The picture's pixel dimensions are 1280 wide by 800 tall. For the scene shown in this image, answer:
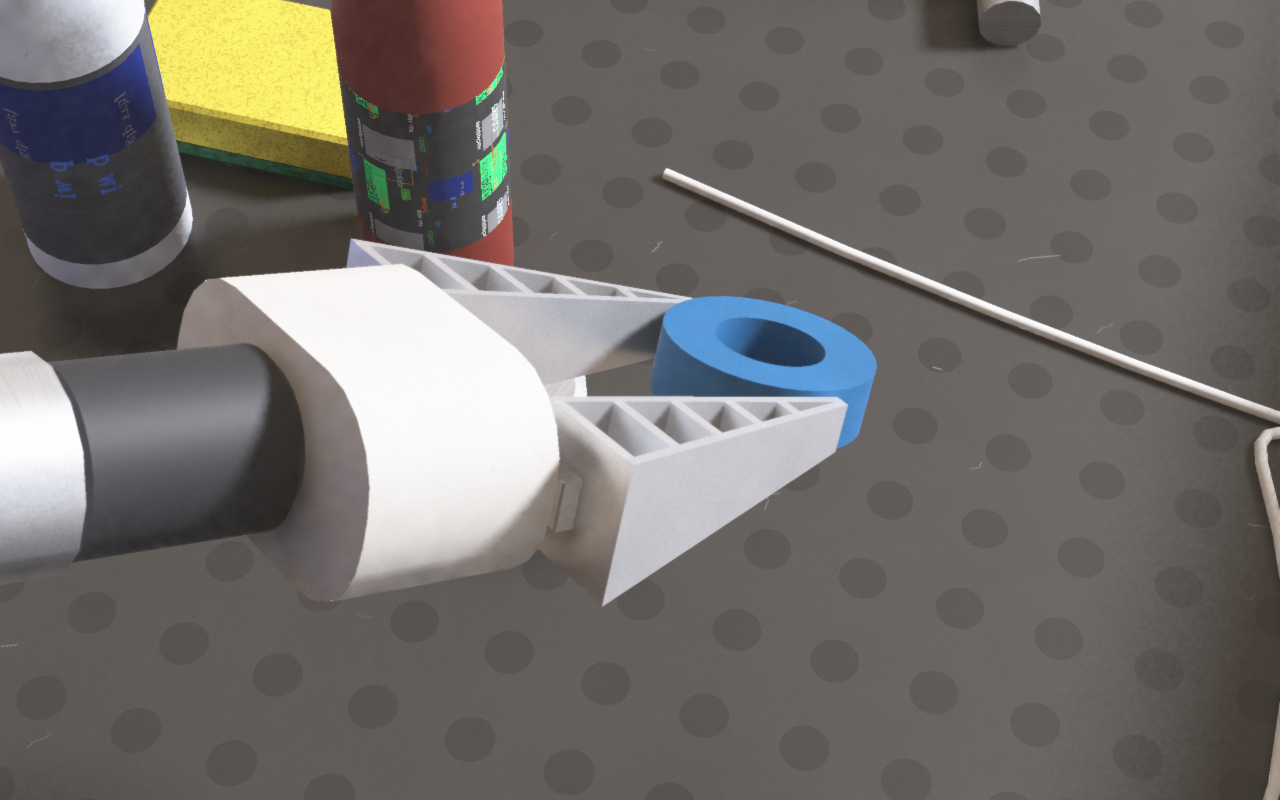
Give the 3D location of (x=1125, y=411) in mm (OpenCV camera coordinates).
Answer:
(186, 4, 815)

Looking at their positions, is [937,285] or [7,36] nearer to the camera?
[7,36]

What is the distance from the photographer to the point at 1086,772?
72.4 centimetres

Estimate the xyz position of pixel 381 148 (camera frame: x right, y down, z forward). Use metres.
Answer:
(-0.093, -0.090, 0.762)

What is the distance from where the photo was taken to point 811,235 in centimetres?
85.9

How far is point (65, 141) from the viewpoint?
77.3 cm

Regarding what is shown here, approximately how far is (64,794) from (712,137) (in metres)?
0.378

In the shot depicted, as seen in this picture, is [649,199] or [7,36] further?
[649,199]

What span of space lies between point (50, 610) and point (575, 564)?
31.5 centimetres

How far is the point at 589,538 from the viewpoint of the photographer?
50.3cm

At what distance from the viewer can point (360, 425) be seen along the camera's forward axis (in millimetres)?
469

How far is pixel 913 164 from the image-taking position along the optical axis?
2.915ft

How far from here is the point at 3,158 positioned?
0.798 m

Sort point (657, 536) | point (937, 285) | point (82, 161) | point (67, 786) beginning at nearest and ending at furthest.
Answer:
point (657, 536), point (67, 786), point (82, 161), point (937, 285)

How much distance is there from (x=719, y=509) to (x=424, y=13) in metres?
0.257

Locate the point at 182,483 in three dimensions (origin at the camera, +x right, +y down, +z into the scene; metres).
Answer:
(-0.101, 0.018, 0.468)

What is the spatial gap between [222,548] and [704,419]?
287 mm

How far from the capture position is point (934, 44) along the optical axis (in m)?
0.931

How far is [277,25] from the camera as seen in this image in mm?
889

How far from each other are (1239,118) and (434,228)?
1.172 feet

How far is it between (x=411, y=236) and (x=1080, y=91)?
30.9cm

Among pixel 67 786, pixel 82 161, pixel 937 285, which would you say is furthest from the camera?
pixel 937 285
